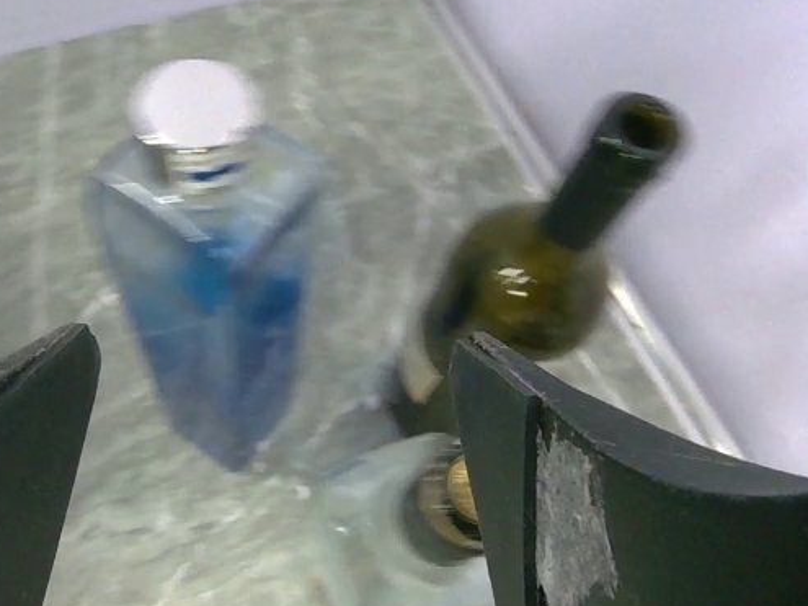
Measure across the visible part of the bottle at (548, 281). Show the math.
Physical span ≈ 6.6 cm
Endpoints: (483, 215), (593, 326)
Apparent span = √((593 - 483)² + (326 - 215)²) = 156 px
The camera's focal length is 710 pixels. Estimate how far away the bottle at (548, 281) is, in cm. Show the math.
Distance from the camera = focal length × physical span / apparent span = 710 × 6.6 / 156 = 30.0 cm
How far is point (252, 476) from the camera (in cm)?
45.1
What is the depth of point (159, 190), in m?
0.212
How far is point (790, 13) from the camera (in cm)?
38.8
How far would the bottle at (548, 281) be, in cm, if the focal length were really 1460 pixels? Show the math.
Distance from the camera = focal length × physical span / apparent span = 1460 × 6.6 / 156 = 61.8 cm
